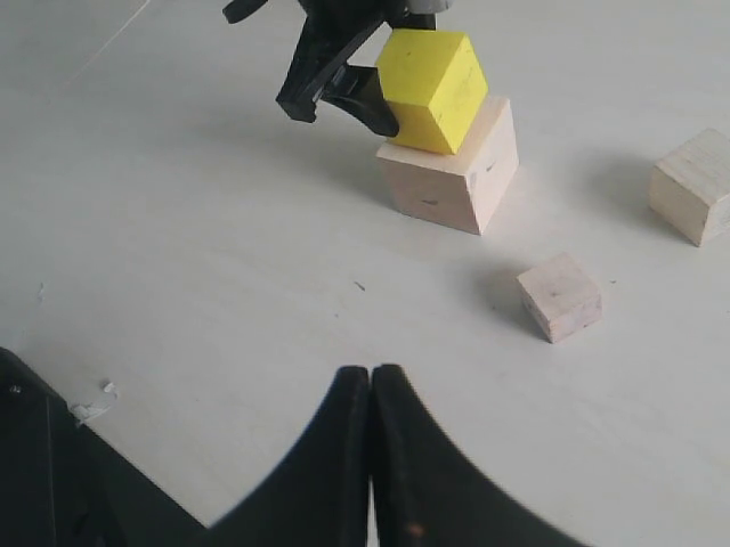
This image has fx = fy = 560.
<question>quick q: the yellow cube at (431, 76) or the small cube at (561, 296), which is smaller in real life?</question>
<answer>small cube</answer>
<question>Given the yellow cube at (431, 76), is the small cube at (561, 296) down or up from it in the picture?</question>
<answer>down</answer>
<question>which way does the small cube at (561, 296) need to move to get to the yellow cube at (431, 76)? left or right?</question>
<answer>left</answer>
